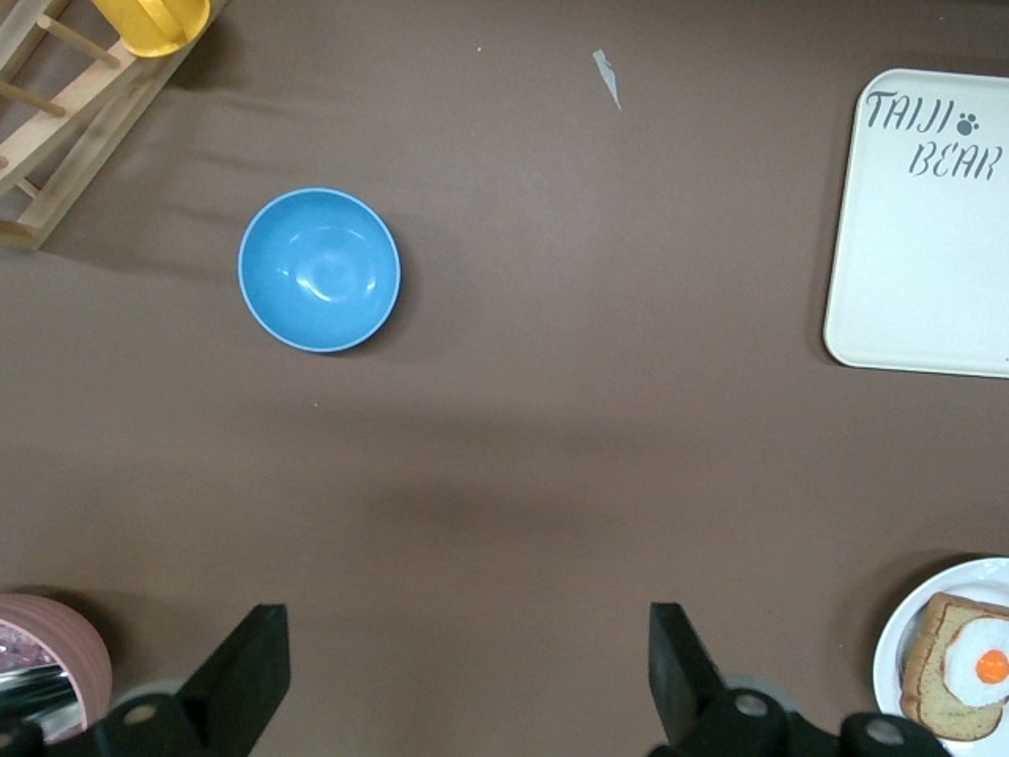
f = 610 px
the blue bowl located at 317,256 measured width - 133 millimeters
